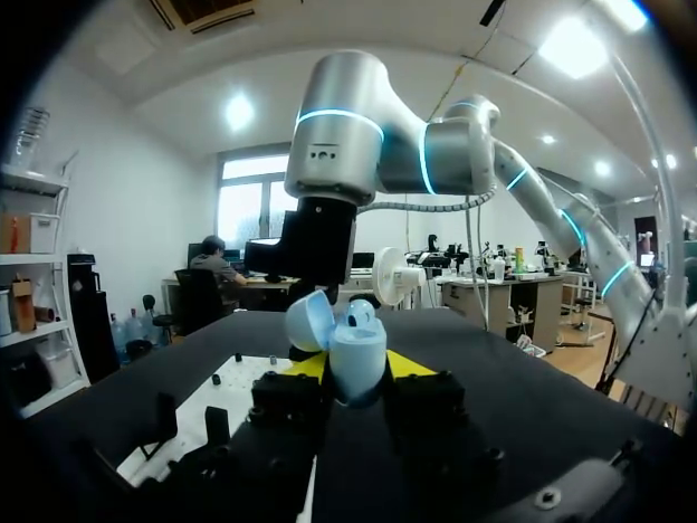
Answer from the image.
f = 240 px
A straight line from the light blue earbud case at [354, 354] to pixel [290, 377] would be 0.028 metres long.
Between the light blue earbud case at [354, 354] and pixel [372, 434], the one that comes first in depth is the light blue earbud case at [354, 354].
In camera coordinates, pixel [368, 184] has a depth of 0.210 metres.
From pixel [355, 158] to pixel [368, 184] it is 0.028 metres.
Relative to the camera, pixel [333, 459] sits at a depth of 0.137 metres.
The nearer to the camera, of pixel [290, 377] and pixel [355, 158], is pixel [290, 377].
The distance from the camera to pixel [216, 110] is 1.794 metres.
From where the picture was taken, pixel [337, 408] is about 0.216 metres away.
